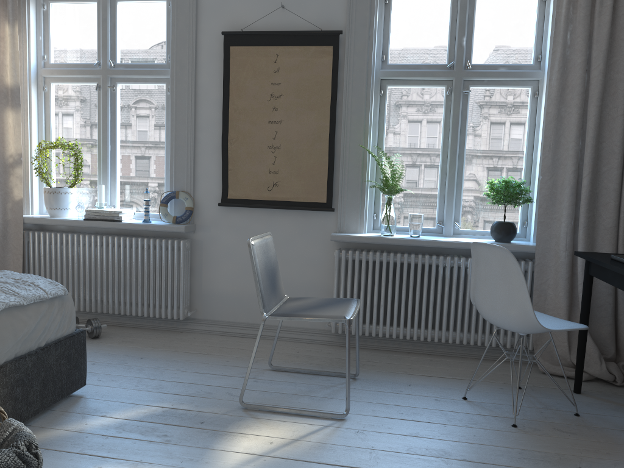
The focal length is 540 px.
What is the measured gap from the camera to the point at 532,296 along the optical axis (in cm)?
329

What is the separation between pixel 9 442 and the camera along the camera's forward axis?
1.56m

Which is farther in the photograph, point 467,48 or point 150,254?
point 150,254

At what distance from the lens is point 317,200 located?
11.5 feet

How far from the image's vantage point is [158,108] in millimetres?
3816

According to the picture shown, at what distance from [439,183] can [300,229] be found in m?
0.96

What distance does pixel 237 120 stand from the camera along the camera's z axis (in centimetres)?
356

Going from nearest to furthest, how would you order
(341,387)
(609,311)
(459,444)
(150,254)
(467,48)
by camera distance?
(459,444) < (341,387) < (609,311) < (467,48) < (150,254)

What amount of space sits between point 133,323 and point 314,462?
219 centimetres

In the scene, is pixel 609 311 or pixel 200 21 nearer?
pixel 609 311

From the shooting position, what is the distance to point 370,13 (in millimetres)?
3362

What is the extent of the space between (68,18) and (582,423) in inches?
161

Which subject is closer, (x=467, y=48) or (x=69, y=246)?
(x=467, y=48)

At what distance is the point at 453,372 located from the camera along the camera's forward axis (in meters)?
3.15

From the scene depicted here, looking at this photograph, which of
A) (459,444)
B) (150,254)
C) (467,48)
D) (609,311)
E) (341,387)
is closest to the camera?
(459,444)

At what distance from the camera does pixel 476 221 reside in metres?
3.52

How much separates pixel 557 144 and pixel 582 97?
278 millimetres

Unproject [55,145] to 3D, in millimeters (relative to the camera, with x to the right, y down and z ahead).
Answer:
(-1816, -693, 3819)

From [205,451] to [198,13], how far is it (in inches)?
109

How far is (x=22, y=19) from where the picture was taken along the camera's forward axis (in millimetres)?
3769

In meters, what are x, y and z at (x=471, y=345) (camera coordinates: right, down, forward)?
(0.99, 0.63, 3.34)

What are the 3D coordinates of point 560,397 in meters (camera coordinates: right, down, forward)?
(1.30, 0.81, 2.84)

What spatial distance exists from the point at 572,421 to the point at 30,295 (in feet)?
8.17
